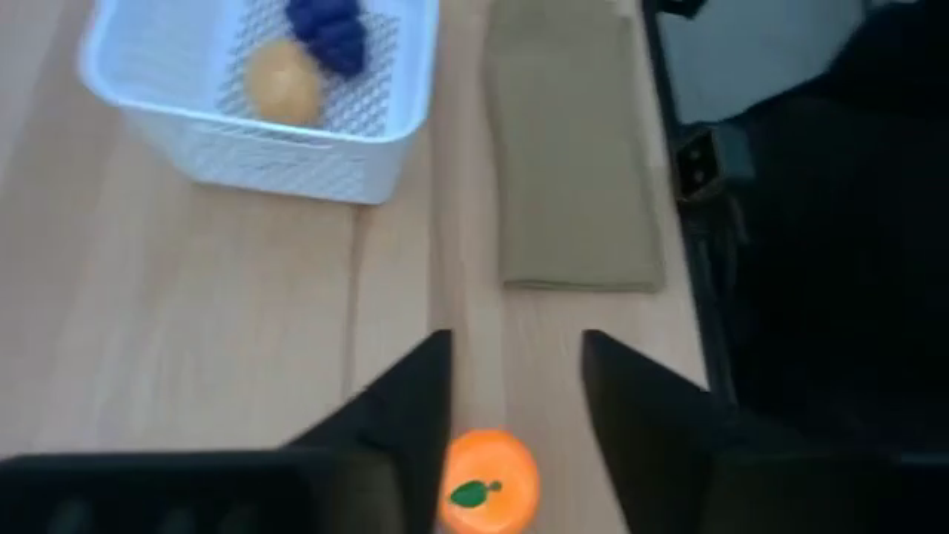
Q: Tell me: right or left, which direction moves the gripper away from the tan oval fruit at (x=282, y=76)? Format: JSON
A: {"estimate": "right"}
Q: Is it at most 0.07 m in a straight line from the gripper's fingertips to the bright orange round fruit at (x=490, y=496)? Format: JSON
A: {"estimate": false}
Q: Which vertical direction in the image takes the gripper away from the tan oval fruit at (x=282, y=76), down or up? Format: JSON
A: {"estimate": "down"}
